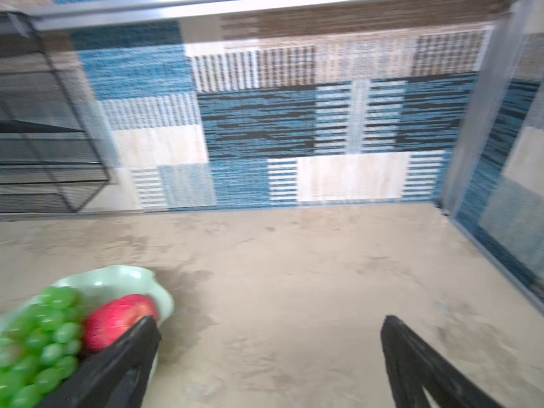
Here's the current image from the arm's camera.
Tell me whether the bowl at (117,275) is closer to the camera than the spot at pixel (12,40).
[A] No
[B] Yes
B
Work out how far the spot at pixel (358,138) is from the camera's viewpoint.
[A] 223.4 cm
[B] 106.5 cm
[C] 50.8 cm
C
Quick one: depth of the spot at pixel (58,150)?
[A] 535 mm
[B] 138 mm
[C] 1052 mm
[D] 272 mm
A
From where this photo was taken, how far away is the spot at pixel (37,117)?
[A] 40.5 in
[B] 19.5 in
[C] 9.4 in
B
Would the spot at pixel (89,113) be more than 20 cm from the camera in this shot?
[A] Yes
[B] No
A
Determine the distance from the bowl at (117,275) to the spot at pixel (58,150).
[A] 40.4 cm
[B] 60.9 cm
A
